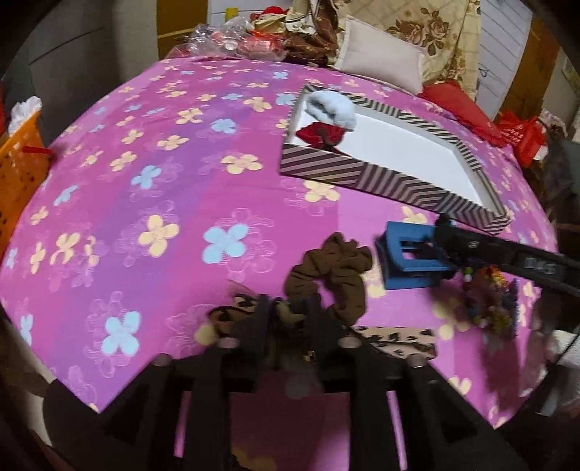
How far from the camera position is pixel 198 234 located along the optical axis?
172mm

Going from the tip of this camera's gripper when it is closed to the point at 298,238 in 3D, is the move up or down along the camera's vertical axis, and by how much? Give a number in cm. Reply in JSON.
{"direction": "up", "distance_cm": 3.9}

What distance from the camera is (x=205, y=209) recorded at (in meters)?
0.19

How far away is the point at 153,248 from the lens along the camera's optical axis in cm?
16.0

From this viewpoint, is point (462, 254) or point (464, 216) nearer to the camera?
point (462, 254)

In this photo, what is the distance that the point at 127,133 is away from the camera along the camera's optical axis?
25.2 centimetres

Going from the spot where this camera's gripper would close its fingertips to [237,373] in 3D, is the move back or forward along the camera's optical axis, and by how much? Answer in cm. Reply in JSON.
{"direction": "back", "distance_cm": 6.5}

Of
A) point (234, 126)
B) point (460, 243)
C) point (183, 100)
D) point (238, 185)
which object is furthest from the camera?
point (183, 100)

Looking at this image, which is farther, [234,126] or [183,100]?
[183,100]

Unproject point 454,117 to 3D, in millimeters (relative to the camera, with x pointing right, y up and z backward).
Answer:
(578, 446, -531)

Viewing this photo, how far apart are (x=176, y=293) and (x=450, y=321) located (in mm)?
228

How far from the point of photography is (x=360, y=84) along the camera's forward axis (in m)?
0.48

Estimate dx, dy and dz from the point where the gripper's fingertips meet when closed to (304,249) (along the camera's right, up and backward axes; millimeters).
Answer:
(11, 30, -46)

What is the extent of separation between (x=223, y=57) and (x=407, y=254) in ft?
2.69

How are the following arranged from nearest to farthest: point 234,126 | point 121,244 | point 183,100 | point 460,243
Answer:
1. point 460,243
2. point 121,244
3. point 234,126
4. point 183,100

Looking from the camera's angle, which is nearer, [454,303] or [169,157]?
[454,303]

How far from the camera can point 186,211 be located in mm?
183

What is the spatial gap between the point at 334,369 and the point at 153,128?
367 mm

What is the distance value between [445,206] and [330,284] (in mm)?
173

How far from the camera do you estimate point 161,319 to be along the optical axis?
0.13 m

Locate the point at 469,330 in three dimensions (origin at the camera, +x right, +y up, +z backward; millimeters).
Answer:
(171, -83, -149)

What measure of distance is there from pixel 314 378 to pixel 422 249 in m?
0.14

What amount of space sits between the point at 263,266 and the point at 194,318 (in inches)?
2.50

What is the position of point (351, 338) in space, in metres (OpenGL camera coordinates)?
(0.024, -0.038, -0.080)

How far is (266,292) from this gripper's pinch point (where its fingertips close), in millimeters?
29

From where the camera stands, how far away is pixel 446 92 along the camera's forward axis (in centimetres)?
59.0

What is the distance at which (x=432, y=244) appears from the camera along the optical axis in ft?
0.54
